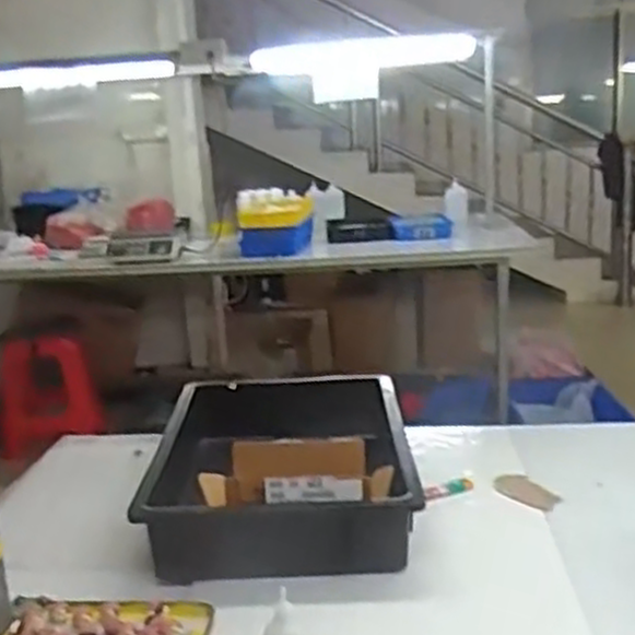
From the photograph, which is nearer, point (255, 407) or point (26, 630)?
point (26, 630)

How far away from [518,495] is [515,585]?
21.8 centimetres

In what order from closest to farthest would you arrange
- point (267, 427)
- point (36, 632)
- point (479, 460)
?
point (36, 632)
point (479, 460)
point (267, 427)

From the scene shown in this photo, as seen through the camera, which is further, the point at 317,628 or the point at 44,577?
the point at 44,577

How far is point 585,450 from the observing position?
1.183 meters

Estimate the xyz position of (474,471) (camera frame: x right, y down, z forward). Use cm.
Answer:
(21.1, 20.7, 113.2)

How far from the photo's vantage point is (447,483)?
109.9 cm

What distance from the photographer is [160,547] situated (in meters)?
0.898

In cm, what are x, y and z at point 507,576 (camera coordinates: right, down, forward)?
(19.8, 27.1, 87.8)

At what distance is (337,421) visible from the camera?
1.263 metres

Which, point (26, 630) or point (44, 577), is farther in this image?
point (44, 577)

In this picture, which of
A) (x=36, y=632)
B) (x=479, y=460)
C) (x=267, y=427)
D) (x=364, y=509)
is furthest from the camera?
(x=267, y=427)

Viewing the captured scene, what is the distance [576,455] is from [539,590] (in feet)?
1.139

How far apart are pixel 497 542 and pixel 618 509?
0.186 m

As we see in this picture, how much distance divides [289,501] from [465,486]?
0.298 m

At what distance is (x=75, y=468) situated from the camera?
3.960 ft

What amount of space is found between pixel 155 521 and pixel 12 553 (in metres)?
0.226

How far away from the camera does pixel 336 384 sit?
128.5cm

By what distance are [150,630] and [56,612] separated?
0.119 meters

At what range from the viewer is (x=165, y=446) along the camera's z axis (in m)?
1.057

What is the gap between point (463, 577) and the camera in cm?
88.2

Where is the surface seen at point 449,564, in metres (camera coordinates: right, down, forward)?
(0.142, 0.266, 0.903)

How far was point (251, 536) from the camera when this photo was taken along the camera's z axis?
897mm
